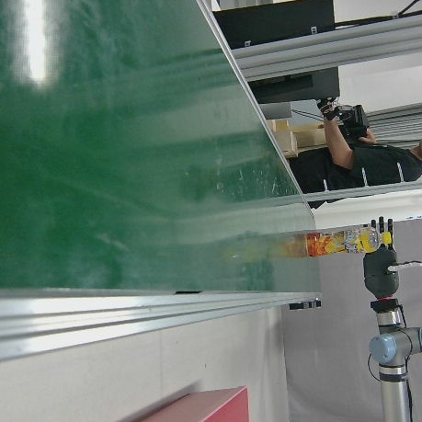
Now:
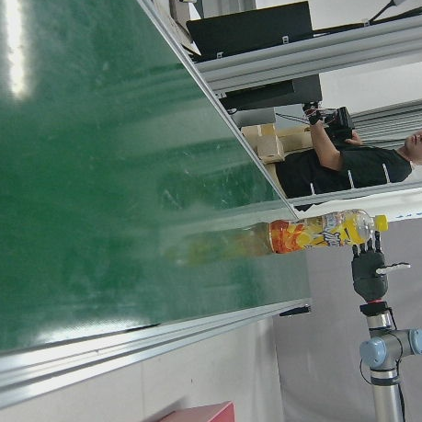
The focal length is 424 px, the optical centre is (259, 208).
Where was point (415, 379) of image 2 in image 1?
out of view
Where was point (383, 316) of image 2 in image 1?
[393, 313]
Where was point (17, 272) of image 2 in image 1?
[91, 220]
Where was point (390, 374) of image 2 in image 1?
[399, 371]
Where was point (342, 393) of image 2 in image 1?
[348, 388]
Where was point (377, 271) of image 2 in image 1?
[389, 268]
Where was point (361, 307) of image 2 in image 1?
[372, 303]
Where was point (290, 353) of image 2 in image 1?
[297, 347]
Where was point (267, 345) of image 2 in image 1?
[275, 337]
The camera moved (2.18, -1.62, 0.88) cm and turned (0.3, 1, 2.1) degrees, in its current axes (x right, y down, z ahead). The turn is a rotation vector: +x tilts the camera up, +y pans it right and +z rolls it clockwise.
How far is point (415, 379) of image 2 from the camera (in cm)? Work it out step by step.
Match in image 1: out of view, so can't triangulate
Depth ≈ 160.4 cm
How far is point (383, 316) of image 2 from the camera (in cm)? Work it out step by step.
Match in image 1: (393, 313)
Lens distortion: small
With the camera's turn undone = (393, 313) rotated by (-0.3, -1, -2.1) degrees = (389, 310)
Shift in x = 389 − 383 = 6 px, too small to triangulate
Depth ≈ 130.4 cm
